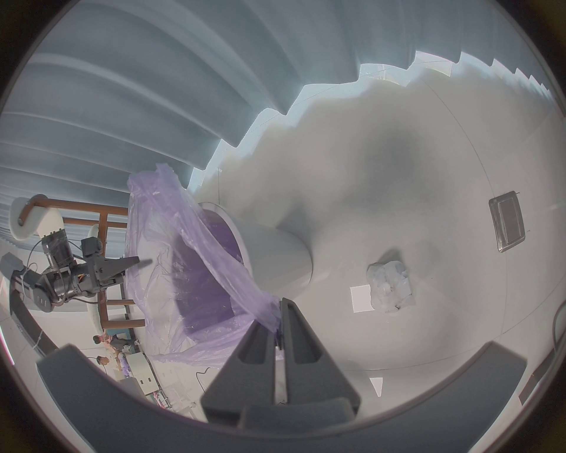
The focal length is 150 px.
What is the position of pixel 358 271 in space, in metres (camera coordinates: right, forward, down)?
(0.164, 0.302, 0.095)

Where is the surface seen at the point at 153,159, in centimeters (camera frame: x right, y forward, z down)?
(-52.5, 47.6, -27.3)

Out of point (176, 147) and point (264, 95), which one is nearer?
point (264, 95)

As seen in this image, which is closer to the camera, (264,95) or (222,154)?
(264,95)

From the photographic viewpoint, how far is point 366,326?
0.891 ft

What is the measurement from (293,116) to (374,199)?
35.9 cm

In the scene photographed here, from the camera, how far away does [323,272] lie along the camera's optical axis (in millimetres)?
342

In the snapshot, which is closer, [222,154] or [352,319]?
[352,319]

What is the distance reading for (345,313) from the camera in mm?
302

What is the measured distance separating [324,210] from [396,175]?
0.182 m

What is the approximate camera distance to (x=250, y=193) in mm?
479

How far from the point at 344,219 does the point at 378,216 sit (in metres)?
0.074

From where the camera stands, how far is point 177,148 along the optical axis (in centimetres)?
44.4

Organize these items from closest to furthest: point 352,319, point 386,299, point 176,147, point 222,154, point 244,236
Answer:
point 244,236, point 386,299, point 352,319, point 176,147, point 222,154

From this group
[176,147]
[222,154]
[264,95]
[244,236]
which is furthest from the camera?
[222,154]

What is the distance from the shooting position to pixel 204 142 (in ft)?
1.675

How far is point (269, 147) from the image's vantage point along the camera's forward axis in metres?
0.458

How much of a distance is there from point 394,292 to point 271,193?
38.0 cm

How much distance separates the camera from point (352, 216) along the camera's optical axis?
31.9 centimetres

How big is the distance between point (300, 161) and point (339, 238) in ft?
0.750

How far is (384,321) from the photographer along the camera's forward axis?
0.253 metres

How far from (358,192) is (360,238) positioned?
0.337 feet

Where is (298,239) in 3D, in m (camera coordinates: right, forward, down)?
(0.040, 0.372, 0.030)
